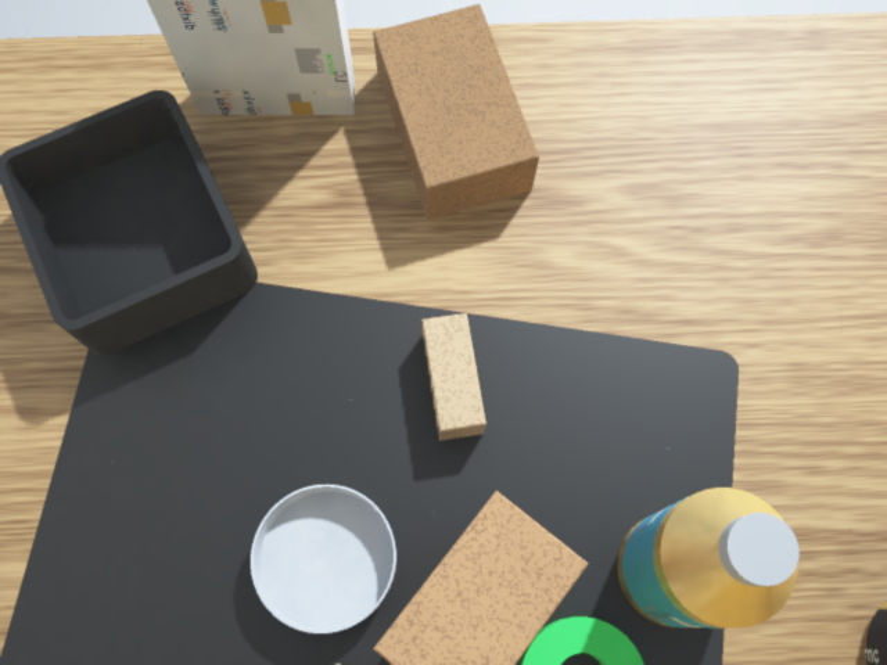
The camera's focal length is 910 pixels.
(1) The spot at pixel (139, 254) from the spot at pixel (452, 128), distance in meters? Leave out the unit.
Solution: 0.215
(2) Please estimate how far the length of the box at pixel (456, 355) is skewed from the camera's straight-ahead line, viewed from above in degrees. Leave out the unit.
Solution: 10
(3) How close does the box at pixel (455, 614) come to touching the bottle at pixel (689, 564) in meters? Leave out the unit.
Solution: 0.041
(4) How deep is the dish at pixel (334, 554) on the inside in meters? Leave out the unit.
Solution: 0.018
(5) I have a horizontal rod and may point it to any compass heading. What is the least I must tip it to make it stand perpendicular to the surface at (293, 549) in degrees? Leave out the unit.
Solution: 90
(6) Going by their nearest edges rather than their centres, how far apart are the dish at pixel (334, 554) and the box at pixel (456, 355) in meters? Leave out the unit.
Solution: 0.055
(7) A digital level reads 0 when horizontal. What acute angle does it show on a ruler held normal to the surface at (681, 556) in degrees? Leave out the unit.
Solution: 32
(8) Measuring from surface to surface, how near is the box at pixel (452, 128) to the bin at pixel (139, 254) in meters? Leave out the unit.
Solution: 0.114
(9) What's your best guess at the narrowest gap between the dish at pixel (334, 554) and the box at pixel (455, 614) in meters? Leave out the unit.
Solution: 0.017
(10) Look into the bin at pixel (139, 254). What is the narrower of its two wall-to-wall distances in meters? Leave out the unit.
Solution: 0.104
